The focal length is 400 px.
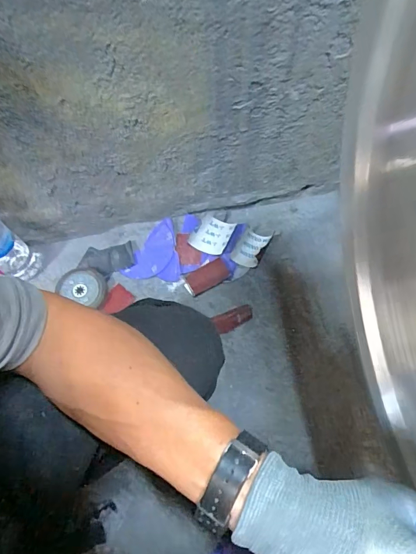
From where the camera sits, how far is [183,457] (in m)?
0.286

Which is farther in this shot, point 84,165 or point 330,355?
point 330,355

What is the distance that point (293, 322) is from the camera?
0.845 m

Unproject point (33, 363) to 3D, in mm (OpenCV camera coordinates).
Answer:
(-145, 72, 331)

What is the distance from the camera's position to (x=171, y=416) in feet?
0.963

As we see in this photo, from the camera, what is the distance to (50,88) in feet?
1.890

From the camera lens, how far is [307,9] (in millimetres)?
545

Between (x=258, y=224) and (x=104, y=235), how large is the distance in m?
0.357

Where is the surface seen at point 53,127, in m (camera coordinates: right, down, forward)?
(-0.246, -0.238, 0.636)

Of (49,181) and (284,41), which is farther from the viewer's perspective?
(49,181)

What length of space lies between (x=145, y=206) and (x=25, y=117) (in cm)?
31.0

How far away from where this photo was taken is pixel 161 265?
2.903 ft

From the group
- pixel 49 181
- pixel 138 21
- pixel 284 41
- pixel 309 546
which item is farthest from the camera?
pixel 49 181

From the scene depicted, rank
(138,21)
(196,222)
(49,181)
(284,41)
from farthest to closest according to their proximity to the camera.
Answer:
(196,222), (49,181), (284,41), (138,21)

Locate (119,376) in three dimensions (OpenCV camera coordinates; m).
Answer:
(-0.069, 0.077, 0.312)

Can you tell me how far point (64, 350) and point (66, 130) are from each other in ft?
1.488

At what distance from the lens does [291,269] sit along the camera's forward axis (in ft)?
2.936

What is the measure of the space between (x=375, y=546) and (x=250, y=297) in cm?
64.5

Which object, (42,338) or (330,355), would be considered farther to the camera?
(330,355)

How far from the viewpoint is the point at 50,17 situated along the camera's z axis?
494 mm

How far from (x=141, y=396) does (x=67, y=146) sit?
526 mm

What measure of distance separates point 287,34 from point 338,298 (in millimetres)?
517

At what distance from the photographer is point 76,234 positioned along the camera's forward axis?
2.948 feet
